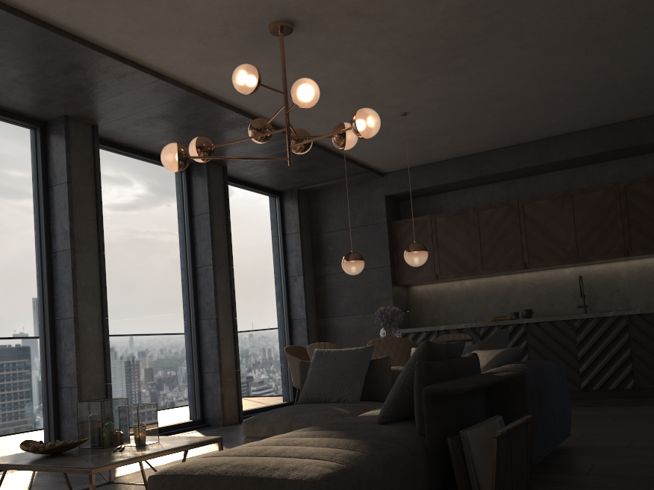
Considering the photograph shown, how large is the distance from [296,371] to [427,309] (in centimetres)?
279

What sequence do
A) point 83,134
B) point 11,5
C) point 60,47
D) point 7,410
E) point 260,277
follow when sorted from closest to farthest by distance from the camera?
point 11,5, point 60,47, point 7,410, point 83,134, point 260,277

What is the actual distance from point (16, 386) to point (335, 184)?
16.6 feet

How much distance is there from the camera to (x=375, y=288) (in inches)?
348

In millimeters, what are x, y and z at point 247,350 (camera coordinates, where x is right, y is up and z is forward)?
(-1001, -1324, 8201)

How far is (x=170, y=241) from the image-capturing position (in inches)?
288

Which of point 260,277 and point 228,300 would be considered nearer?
point 228,300

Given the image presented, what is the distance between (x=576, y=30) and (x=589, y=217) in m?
3.04

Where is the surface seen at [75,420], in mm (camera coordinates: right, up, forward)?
(-2164, -1507, 5542)

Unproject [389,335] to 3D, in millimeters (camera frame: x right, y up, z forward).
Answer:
(614, -891, 6449)

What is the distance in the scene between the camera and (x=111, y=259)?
6529 mm

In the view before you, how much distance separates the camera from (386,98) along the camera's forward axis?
6.31 meters

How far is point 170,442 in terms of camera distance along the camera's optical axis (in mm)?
3568

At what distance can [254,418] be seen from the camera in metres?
4.45

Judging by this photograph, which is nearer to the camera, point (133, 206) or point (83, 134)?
point (83, 134)

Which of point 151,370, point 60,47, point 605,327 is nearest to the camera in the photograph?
point 60,47

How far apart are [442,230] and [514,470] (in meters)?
5.81

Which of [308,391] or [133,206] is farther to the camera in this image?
[133,206]

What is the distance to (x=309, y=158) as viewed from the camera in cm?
784

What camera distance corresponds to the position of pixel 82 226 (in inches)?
234

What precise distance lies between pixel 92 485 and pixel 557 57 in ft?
16.0

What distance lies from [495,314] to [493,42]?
412cm

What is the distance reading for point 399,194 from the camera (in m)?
8.91
